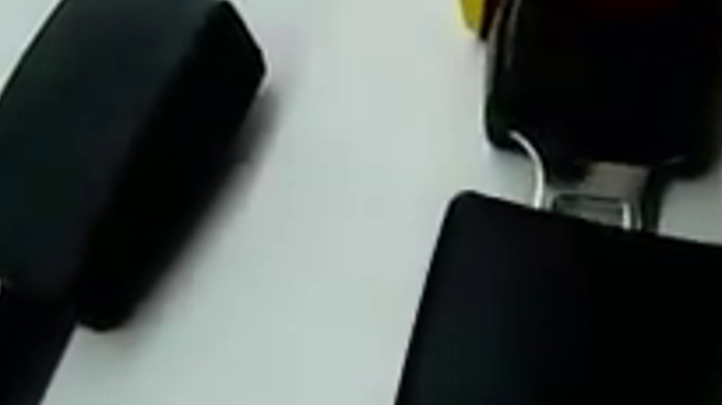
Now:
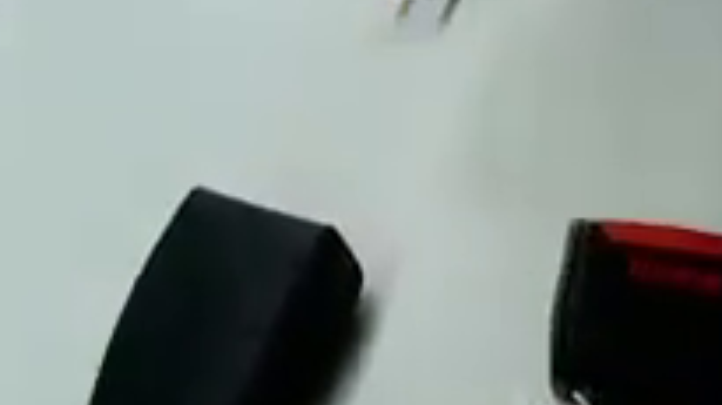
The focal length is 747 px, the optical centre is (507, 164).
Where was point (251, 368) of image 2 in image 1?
[122, 158]
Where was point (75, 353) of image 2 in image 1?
out of view
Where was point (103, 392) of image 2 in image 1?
out of view
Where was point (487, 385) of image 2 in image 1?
[399, 191]
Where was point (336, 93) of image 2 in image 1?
out of view
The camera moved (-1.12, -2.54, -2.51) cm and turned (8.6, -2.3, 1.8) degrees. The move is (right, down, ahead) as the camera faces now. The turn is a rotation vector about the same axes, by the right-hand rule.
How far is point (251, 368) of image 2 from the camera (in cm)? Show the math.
Same point in image 1: (122, 158)
Lens distortion: too large to triangulate
Depth ~ 15.9 cm
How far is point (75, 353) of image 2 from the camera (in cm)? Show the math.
Same point in image 1: out of view, so can't triangulate
Depth ~ 19.1 cm
